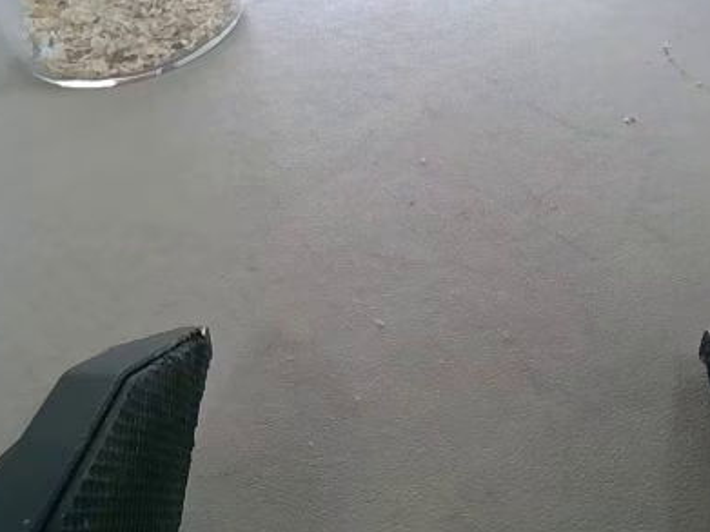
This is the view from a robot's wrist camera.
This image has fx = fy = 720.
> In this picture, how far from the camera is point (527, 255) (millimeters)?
About 124 millimeters
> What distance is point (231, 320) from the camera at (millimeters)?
About 124 millimeters
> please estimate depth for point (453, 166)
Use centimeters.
About 14.3 centimeters
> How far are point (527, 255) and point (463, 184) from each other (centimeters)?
About 2.2 centimeters
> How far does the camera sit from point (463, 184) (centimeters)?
About 13.9 centimeters
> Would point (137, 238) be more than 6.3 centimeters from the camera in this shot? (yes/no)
Yes
